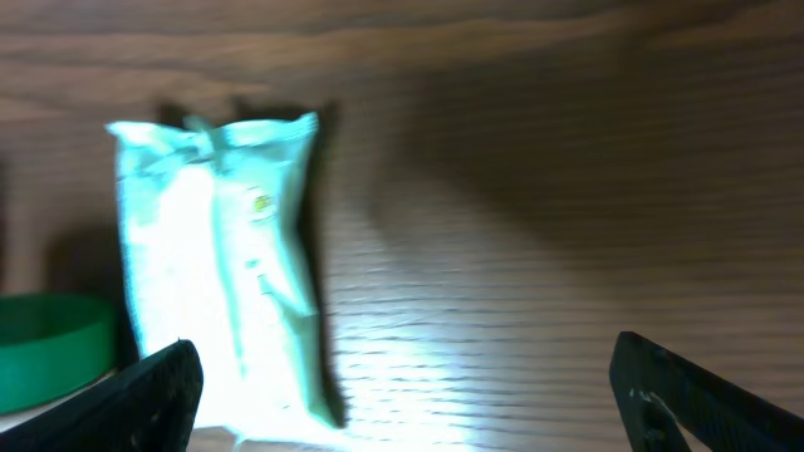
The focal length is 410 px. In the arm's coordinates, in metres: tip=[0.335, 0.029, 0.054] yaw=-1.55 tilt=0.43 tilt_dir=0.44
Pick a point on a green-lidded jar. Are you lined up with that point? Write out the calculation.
Green-lidded jar: at (57, 327)
Where the gripper would land: (429, 308)
Offset right in the picture ≈ -0.138 m
Offset up in the picture ≈ -0.007 m
Picture right, in the arm's axes = (cos(yaw), sin(yaw)) = (cos(-1.55), sin(-1.55)) = (0.021, -1.000)
Picture up, in the arm's axes = (-sin(yaw), cos(yaw)) = (1.000, 0.021)
Move = offset right × picture right + offset up × picture up = -0.138 × (0.021, -1.000) + (-0.007) × (1.000, 0.021) = (-0.010, 0.138) m
Target = tip + move = (0.335, 0.029) + (-0.010, 0.138) = (0.325, 0.167) m
Length of the move = √((-0.010)² + 0.138²) = 0.138 m
Lined up (within 0.02 m)? 0.138 ≥ 0.02, so no
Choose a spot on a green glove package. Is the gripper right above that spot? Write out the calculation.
Green glove package: at (210, 181)
Where the gripper would land: (429, 308)
Offset right in the picture ≈ -0.074 m
Offset up in the picture ≈ 0.048 m
Picture right, in the arm's axes = (cos(yaw), sin(yaw)) = (cos(-1.55), sin(-1.55)) = (0.021, -1.000)
Picture up, in the arm's axes = (-sin(yaw), cos(yaw)) = (1.000, 0.021)
Move = offset right × picture right + offset up × picture up = -0.074 × (0.021, -1.000) + 0.048 × (1.000, 0.021) = (0.046, 0.075) m
Target = tip + move = (0.335, 0.029) + (0.046, 0.075) = (0.381, 0.104) m
Length of the move = √(0.046² + 0.075²) = 0.088 m
Lined up (within 0.02 m)? 0.088 ≥ 0.02, so no
